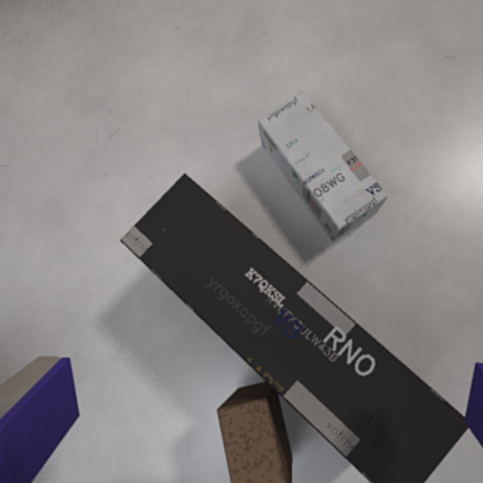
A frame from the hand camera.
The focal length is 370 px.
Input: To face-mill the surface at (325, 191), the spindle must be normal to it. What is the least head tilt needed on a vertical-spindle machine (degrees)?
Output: 0
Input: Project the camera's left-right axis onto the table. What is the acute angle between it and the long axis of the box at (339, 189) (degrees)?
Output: 57
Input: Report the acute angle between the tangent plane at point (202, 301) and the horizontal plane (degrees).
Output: 0
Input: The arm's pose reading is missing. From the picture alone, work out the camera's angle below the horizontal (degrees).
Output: 74
